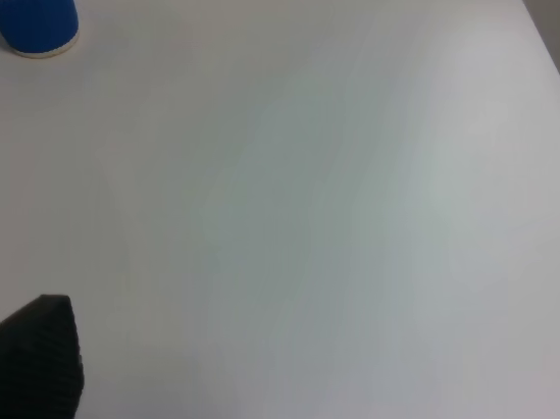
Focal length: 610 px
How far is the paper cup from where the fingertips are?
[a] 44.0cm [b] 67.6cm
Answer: a
